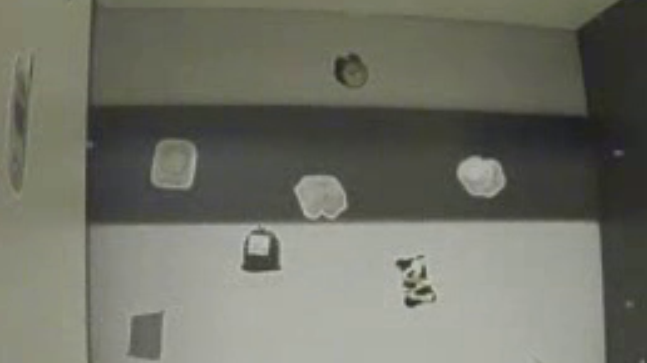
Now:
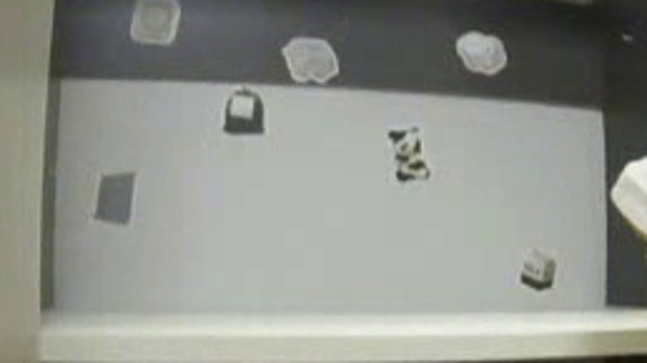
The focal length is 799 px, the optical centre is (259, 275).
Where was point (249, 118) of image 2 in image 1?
[266, 256]
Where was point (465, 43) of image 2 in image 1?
[465, 168]
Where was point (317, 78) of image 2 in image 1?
[327, 214]
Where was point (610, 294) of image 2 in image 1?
out of view
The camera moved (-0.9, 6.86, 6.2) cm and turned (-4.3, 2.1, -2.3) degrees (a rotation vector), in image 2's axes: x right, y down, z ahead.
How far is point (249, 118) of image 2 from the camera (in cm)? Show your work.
Match in image 1: (266, 256)
Lens distortion: too large to triangulate
Depth by eye ~ 65.4 cm
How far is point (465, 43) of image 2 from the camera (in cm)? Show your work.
Match in image 1: (465, 168)
Lens distortion: too large to triangulate
Depth by eye ~ 67.4 cm
